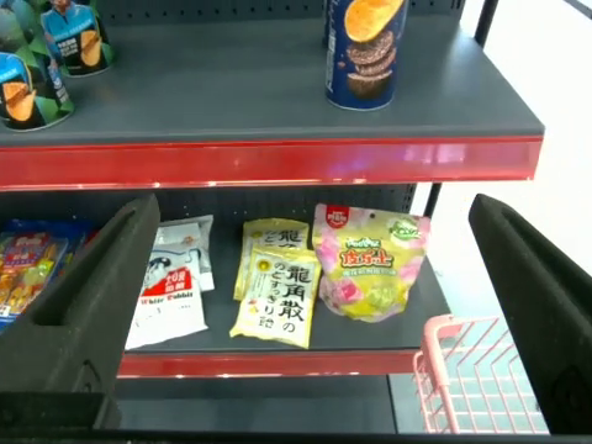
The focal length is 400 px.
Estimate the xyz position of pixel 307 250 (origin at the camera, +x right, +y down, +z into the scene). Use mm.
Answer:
(22, 56, 776)

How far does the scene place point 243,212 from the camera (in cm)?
84.7

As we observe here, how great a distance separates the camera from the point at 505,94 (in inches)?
16.31

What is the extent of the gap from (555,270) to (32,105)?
41.4 centimetres

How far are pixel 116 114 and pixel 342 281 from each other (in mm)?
422

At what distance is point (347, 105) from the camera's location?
39.3 centimetres

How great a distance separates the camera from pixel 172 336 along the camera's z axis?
672 millimetres

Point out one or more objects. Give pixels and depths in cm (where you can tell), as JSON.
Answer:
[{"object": "pink cart", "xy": [485, 382]}, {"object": "blue can", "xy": [363, 49], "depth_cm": 35.3}]

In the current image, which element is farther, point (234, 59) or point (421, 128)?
point (234, 59)

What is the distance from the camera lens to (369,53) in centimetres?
35.4

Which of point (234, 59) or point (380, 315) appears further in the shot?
point (380, 315)

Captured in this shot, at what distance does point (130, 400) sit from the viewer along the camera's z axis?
98.1 centimetres

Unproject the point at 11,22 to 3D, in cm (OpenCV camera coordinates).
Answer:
(-23.1, -16.2, 31.9)

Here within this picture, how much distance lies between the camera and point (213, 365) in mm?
670

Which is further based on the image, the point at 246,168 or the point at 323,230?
the point at 323,230

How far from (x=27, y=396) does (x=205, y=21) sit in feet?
1.973

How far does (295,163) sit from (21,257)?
65.9 cm

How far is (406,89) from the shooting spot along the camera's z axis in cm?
42.3
